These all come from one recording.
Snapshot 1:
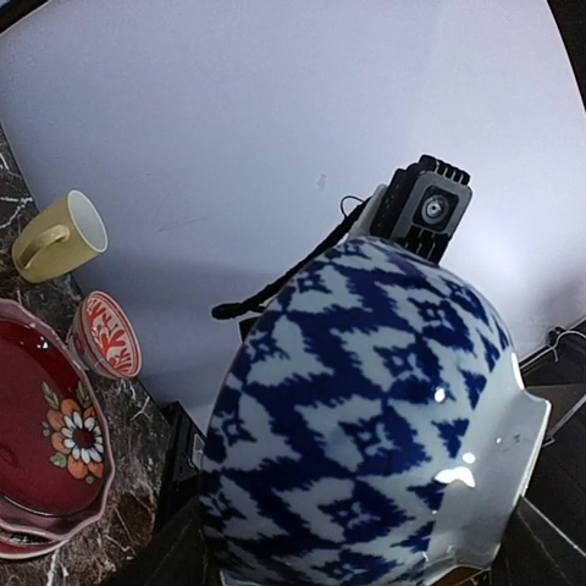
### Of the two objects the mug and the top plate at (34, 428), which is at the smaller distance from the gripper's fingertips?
The top plate

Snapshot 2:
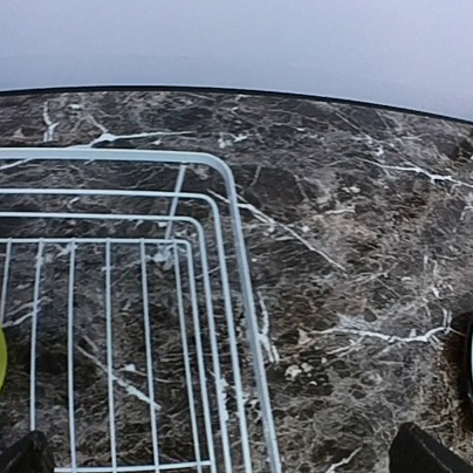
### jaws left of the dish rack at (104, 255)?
No

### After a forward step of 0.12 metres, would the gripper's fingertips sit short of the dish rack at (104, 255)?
Yes

